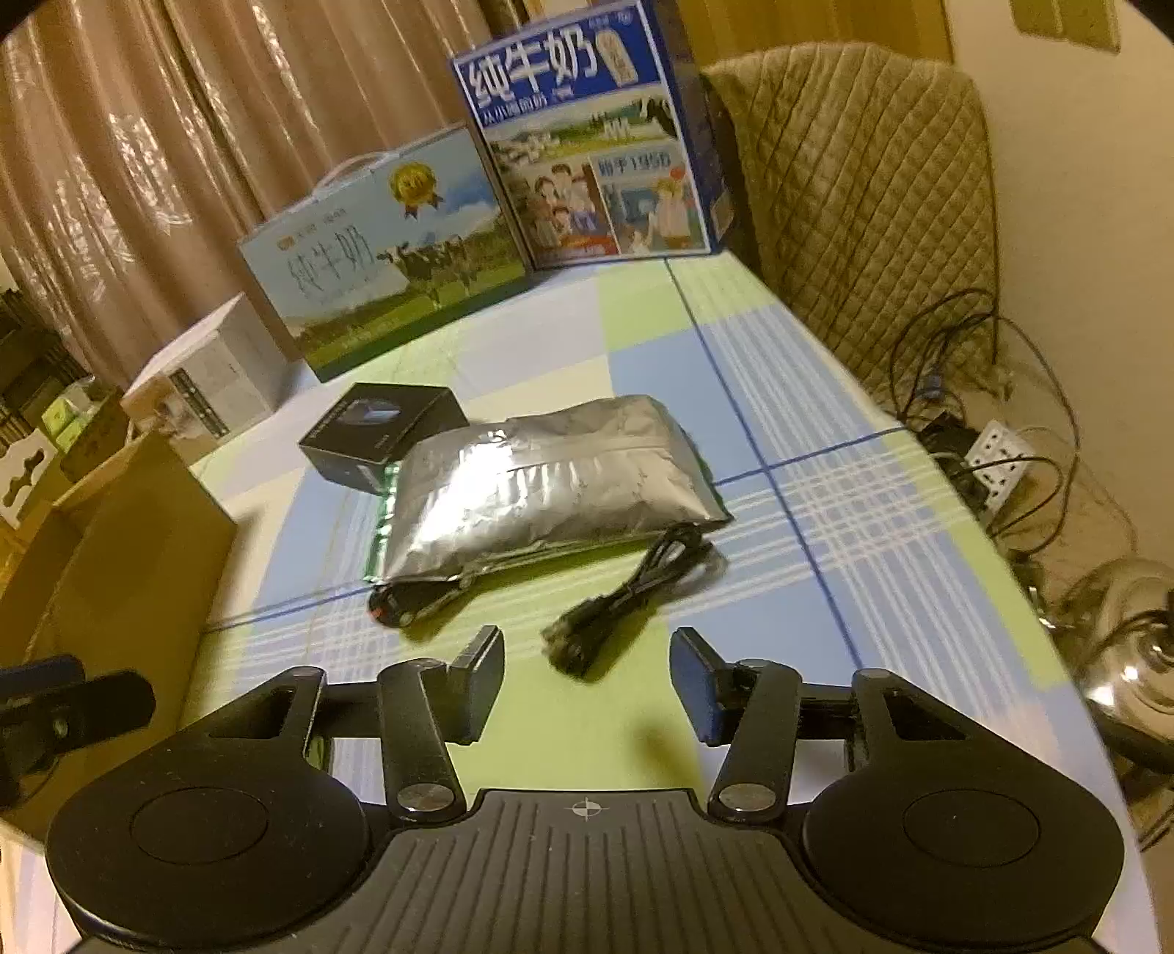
(1) Facing the camera, which way do I nudge the power strip so it gets nearer the silver foil pouch, my left or right? Answer in JSON.
Solution: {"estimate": "right"}
(2) If someone blew on the power strip from the side facing away from the middle of the photo, which way would it drift in the image, right or left? Answer in JSON.
Solution: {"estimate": "left"}
(3) If a background remover erased everything farther away than the nearer of the power strip and the silver foil pouch, would the power strip be erased? Answer in JSON.
Solution: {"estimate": "yes"}
(4) To slide the black box @ (373,425) toward the centre of the photo, which side of it should you push on, right or left? Answer in JSON.
Solution: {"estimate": "left"}
